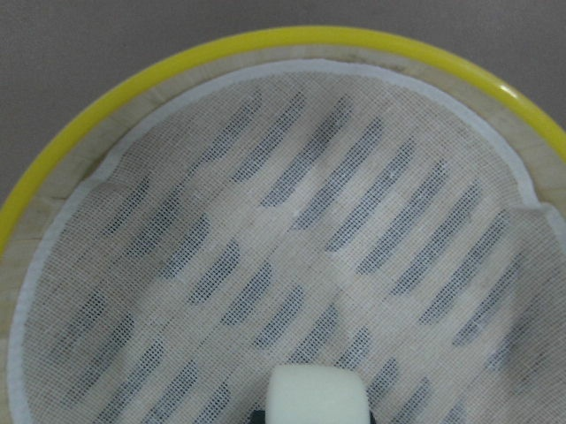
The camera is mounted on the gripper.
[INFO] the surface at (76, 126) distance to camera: 7 inches
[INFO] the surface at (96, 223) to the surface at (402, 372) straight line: 6 inches
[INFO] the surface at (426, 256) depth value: 7 inches
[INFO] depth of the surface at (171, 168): 7 inches
